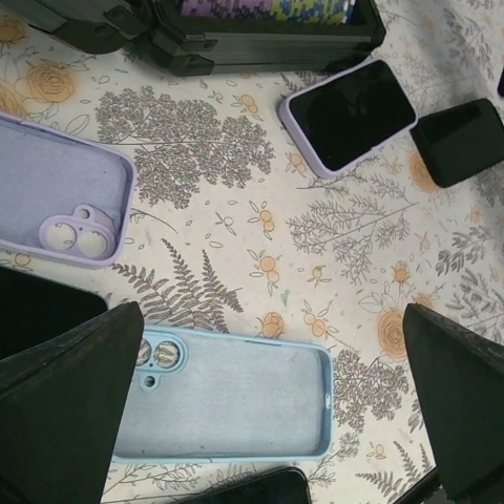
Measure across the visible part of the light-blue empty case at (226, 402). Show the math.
Actual size ≈ 7.6 cm
Edges: (220, 461), (234, 335)
Size in the image = sqrt((234 - 220)^2 + (461 - 335)^2) = 127 px
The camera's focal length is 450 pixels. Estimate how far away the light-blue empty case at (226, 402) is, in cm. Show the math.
Depth = focal length * actual size / size in the image = 450 * 7.6 / 127 = 26.9 cm
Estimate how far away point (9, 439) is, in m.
0.078
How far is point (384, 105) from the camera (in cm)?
42.1
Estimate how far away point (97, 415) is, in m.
0.114
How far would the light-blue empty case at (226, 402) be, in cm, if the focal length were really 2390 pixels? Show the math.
Depth = focal length * actual size / size in the image = 2390 * 7.6 / 127 = 143.0 cm
